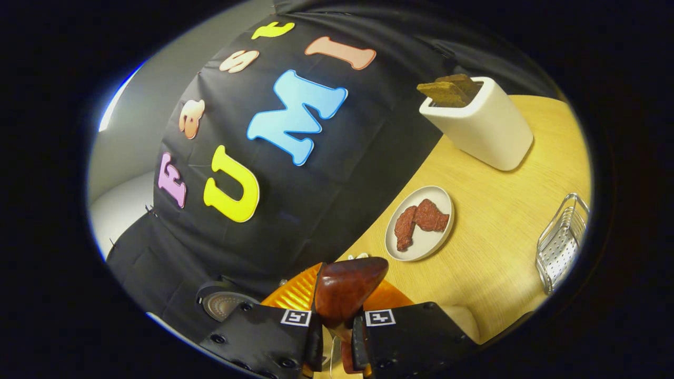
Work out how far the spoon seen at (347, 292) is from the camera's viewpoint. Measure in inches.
2.5 in
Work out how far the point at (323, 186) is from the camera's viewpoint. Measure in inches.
24.5 in
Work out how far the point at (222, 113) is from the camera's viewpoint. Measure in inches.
21.3 in
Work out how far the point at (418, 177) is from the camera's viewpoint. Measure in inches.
20.1 in
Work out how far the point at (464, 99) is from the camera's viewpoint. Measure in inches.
6.4 in
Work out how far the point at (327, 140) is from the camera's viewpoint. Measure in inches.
22.8 in
